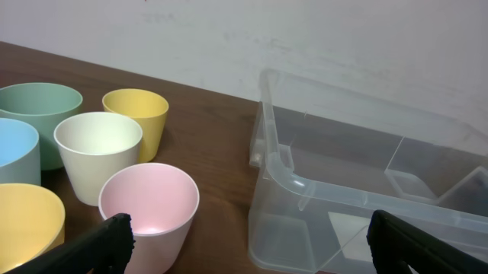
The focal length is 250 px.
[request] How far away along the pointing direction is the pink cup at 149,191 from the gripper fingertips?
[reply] 12.0 centimetres.
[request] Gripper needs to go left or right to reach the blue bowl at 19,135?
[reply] Left.
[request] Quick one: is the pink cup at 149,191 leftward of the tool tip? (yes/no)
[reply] Yes.
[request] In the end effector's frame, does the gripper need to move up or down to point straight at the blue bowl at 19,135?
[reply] Down.
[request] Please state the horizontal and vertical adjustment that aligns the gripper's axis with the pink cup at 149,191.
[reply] 9.2 centimetres left / 7.9 centimetres down.
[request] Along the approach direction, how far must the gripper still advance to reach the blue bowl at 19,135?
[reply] 13.7 centimetres.
